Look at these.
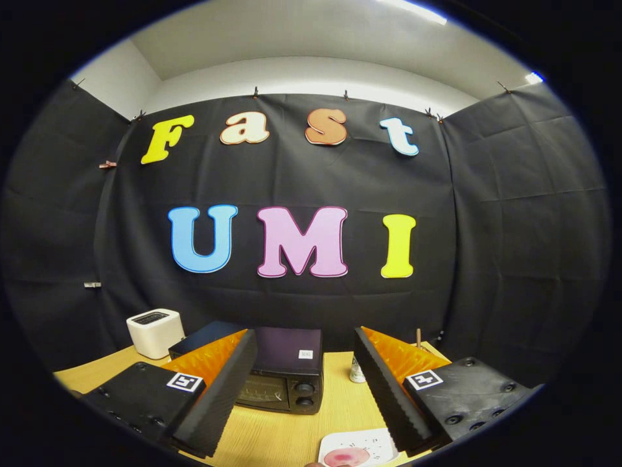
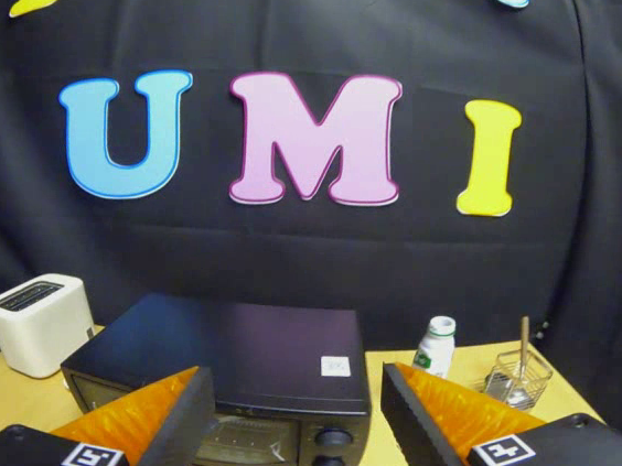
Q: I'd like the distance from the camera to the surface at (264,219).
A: The surface at (264,219) sits about 804 mm away.
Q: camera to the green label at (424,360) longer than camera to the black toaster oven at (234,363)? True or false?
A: true
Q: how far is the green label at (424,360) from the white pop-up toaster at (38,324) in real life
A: Just about 650 mm.
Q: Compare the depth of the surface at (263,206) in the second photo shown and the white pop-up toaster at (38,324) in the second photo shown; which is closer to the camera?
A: Looks like the white pop-up toaster at (38,324) in the second photo shown.
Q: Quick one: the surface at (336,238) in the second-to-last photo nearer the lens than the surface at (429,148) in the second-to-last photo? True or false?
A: true
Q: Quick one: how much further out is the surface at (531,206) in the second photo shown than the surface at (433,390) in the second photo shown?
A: 743 mm.
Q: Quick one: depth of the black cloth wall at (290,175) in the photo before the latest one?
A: 894 mm or so.
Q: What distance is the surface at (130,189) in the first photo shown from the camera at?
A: 804 mm or so.
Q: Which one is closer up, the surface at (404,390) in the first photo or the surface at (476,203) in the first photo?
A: It looks like the surface at (404,390) in the first photo is nearer.
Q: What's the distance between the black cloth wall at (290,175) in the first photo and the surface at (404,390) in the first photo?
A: I get 922 mm.
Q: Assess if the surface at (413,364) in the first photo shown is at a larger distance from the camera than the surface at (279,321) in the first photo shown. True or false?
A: false
